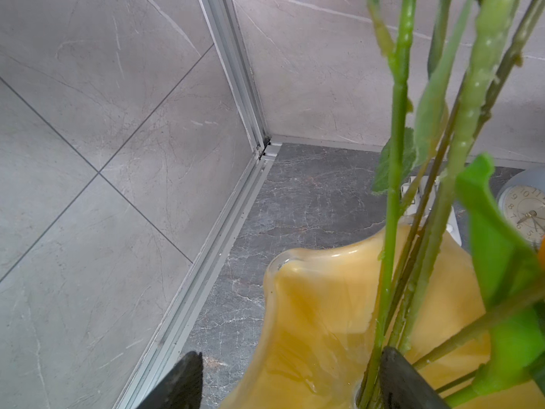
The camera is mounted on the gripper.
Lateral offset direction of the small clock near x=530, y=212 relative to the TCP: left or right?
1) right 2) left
1

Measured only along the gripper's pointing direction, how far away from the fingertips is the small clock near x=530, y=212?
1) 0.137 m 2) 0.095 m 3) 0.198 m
3

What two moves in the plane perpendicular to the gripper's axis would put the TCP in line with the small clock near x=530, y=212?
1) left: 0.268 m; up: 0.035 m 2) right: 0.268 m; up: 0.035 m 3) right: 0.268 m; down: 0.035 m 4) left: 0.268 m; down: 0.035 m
3

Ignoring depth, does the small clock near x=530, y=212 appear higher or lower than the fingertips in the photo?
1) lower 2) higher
2

